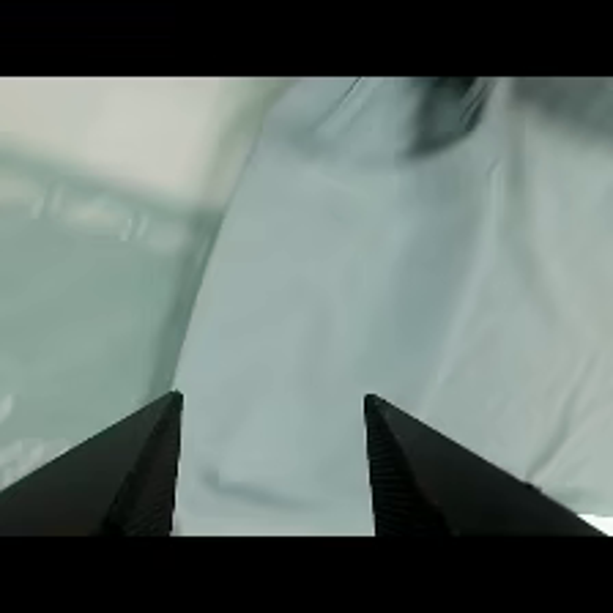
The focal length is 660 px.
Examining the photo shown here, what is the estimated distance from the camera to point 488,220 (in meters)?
0.349

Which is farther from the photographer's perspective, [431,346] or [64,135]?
[431,346]

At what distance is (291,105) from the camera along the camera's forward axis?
0.280m

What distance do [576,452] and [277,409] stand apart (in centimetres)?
25.7

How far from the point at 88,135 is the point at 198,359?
11.0 cm

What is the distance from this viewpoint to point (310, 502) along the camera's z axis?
1.223 ft

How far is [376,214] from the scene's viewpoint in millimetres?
317

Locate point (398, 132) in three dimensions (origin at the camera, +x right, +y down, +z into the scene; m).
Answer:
(0.052, -0.086, 0.306)

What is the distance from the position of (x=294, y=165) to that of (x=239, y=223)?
3.5 centimetres

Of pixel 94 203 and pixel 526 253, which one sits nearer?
pixel 94 203

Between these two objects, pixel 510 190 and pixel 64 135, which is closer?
pixel 64 135

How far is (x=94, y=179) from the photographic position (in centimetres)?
25.4

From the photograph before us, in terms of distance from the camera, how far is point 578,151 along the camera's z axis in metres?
0.359

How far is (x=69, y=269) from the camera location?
0.262 meters

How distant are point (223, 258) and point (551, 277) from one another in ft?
0.684

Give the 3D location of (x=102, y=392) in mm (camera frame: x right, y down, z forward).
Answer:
(-80, 33, 289)

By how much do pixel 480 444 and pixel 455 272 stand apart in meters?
0.129

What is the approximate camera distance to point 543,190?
1.176 feet

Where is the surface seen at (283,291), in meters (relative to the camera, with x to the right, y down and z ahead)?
(-0.001, -0.012, 0.310)

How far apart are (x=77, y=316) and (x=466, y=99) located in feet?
0.675

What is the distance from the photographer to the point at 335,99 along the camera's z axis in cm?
28.7
